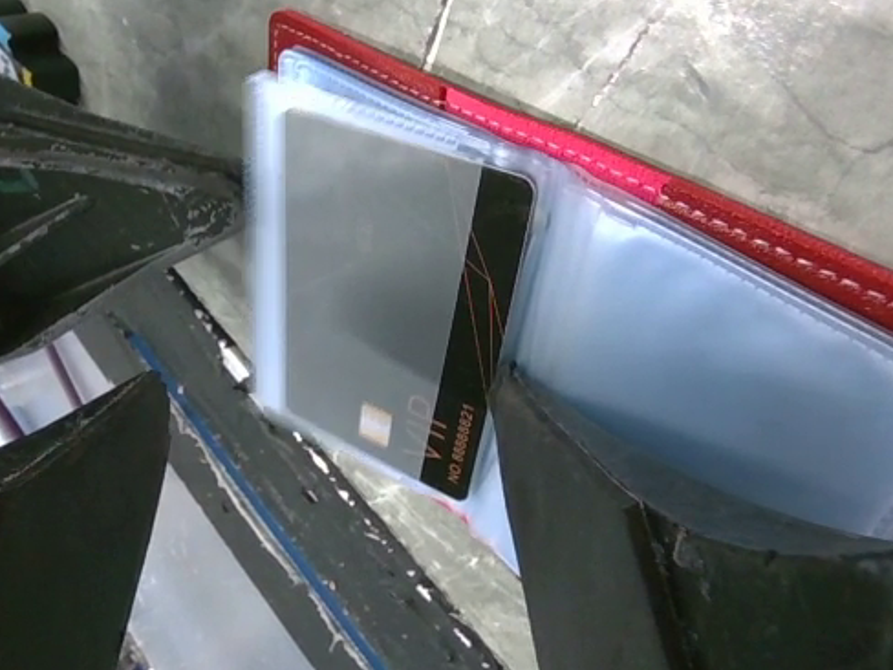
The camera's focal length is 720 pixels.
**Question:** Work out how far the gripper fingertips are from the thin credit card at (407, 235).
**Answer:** 3.6 centimeters

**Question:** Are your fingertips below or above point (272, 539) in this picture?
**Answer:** above

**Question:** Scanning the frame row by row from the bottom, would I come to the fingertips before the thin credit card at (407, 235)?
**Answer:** yes

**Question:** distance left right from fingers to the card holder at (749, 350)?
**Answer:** right: 6.3 centimeters

